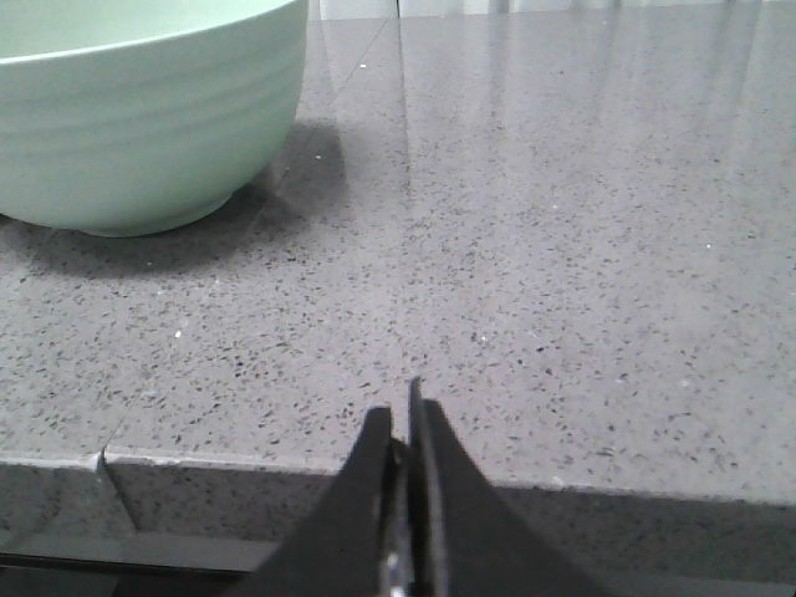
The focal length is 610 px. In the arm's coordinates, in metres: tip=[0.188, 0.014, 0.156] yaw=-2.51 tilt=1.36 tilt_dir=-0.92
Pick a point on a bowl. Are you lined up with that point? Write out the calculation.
Bowl: at (138, 124)
Going straight down, the gripper lands: below the picture
Gap right in the picture: about -0.096 m
Gap up in the picture: about 0.143 m
Picture right, in the arm's axes = (cos(yaw), sin(yaw)) = (cos(-2.51), sin(-2.51)) = (-0.807, -0.590)
Picture up, in the arm's axes = (-sin(yaw), cos(yaw)) = (0.590, -0.807)
Move = gap right * picture right + gap up * picture up = -0.096 * (-0.807, -0.590) + 0.143 * (0.590, -0.807) = (0.162, -0.059) m
Target = tip + move = (0.188, 0.014) + (0.162, -0.059) = (0.350, -0.045) m
Length of the move = sqrt(0.162^2 + (-0.059)^2) = 0.172 m
Lined up (within 0.02 m)? 0.172 >= 0.02, so no
